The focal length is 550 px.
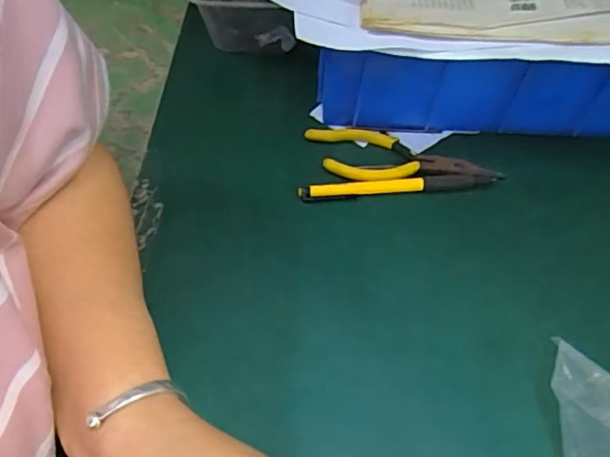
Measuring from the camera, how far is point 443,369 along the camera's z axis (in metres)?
0.33

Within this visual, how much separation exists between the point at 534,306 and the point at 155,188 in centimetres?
26.8

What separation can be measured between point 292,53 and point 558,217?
0.840ft

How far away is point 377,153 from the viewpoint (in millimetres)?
428

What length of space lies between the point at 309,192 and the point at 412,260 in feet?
0.28

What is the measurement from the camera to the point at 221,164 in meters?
0.41

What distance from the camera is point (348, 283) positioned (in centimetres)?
35.9

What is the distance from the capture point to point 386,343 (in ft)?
1.11

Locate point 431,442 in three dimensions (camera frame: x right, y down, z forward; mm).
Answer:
(68, 117, 304)

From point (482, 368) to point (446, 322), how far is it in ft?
0.11

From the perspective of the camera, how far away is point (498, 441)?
0.31 metres

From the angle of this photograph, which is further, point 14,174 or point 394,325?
point 394,325

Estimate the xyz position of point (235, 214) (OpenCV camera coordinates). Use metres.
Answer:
(-0.050, -0.010, 0.387)

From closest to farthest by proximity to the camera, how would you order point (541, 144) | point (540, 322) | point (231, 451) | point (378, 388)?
point (231, 451) < point (378, 388) < point (540, 322) < point (541, 144)

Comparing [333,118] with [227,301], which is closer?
[227,301]

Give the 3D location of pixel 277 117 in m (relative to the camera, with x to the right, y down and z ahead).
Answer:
(-0.023, -0.090, 0.445)

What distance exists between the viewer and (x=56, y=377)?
21.4 cm

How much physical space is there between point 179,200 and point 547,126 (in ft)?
0.91

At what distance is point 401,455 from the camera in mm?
301

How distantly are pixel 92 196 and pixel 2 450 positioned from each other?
0.417 ft

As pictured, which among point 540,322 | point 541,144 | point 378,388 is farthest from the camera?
point 541,144

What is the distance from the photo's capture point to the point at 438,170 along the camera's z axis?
411 millimetres

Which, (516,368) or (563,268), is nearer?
(516,368)
